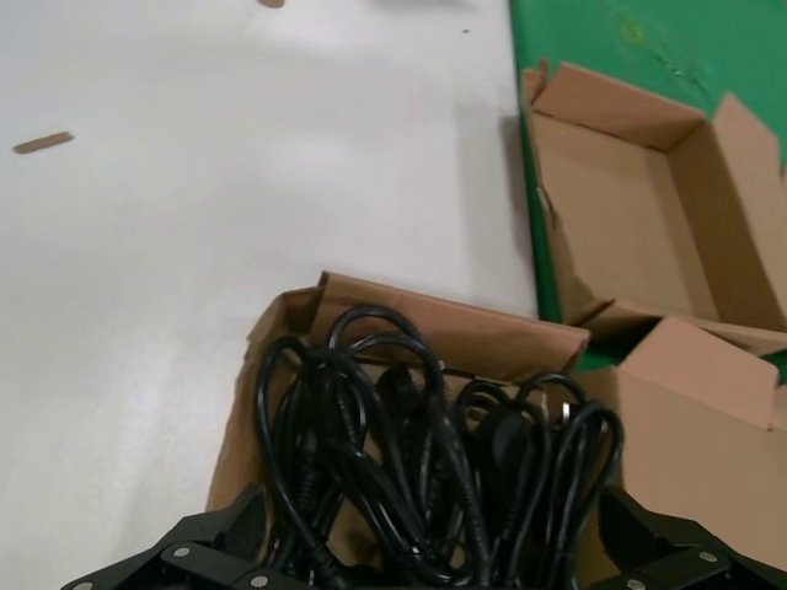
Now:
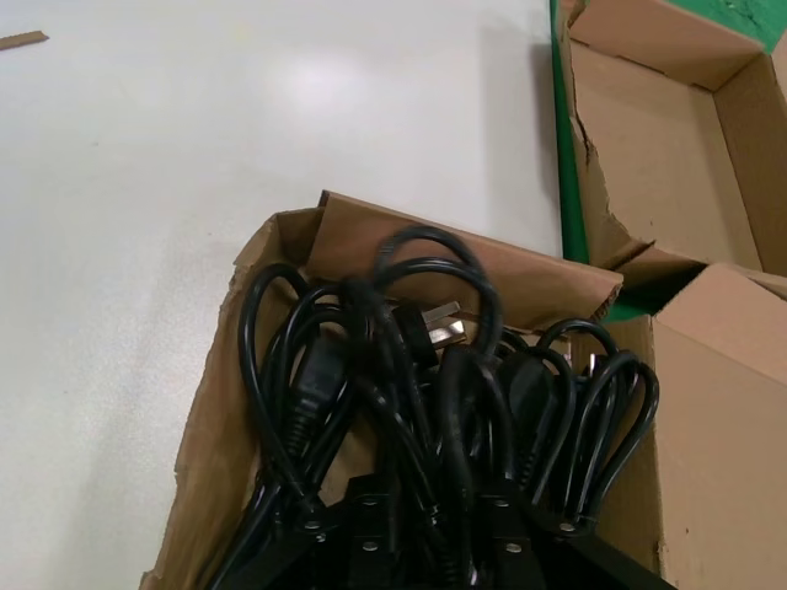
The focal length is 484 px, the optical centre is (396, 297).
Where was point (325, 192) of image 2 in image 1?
[325, 273]
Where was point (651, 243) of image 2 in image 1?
[612, 301]
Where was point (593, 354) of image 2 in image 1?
[566, 403]
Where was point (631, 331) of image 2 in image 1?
[599, 380]
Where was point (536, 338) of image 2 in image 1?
[516, 389]
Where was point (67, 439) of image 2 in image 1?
[99, 504]
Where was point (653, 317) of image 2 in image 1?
[618, 367]
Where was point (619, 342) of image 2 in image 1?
[588, 391]
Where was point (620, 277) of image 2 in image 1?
[587, 332]
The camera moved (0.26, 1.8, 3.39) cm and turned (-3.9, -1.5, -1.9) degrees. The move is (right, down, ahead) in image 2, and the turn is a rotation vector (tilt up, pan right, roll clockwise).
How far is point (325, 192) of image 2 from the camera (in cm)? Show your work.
Match in image 1: (325, 273)
Lens distortion: small
Corrected for the turn = (325, 273) rotated by (3.9, 1.5, 1.9) degrees = (339, 238)
Parallax in y = 238 - 192 = 46 px
Pixels from centre = 238 - 297 = -59 px
Depth = (focal length * move down - pixels from centre * move ahead) / parallax = (484 * 1.8 - (-59) * 3.39) / 46 = (871.2 - (-200.01)) / 46 = 1071.21 / 46 = 23.3 cm
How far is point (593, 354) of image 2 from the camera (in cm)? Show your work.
Match in image 1: (566, 403)
Lens distortion: small
Corrected for the turn = (566, 403) rotated by (3.9, 1.5, 1.9) degrees = (575, 376)
Parallax in y = 376 - 354 = 22 px
Pixels from centre = 376 - 297 = 79 px
Depth = (focal length * move down - pixels from centre * move ahead) / parallax = (484 * 1.8 - 79 * 3.39) / 22 = (871.2 - 267.81) / 22 = 603.39 / 22 = 27.4 cm
